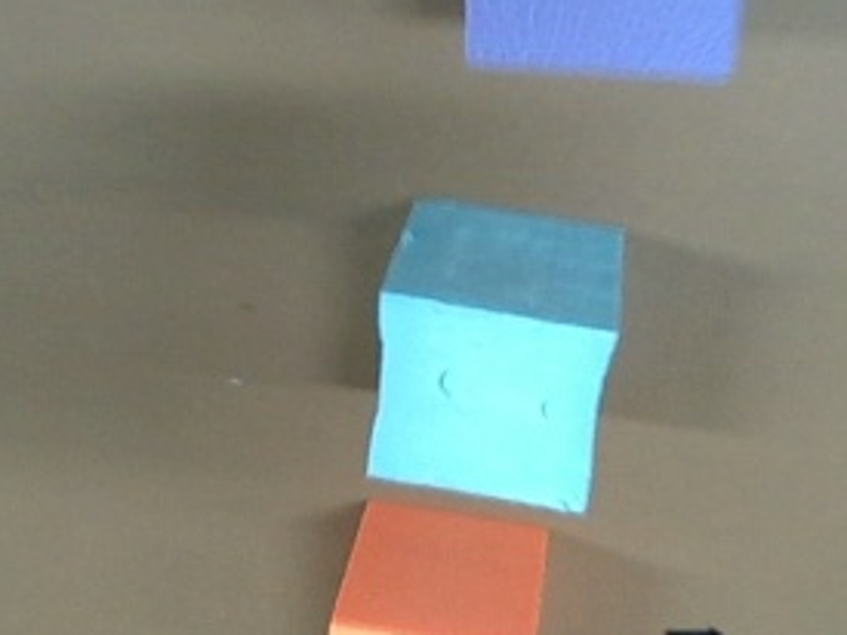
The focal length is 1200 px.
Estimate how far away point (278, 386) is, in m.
0.41
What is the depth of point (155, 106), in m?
0.37
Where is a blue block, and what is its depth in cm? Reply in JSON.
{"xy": [497, 300], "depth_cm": 31.9}
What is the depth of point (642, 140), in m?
0.34
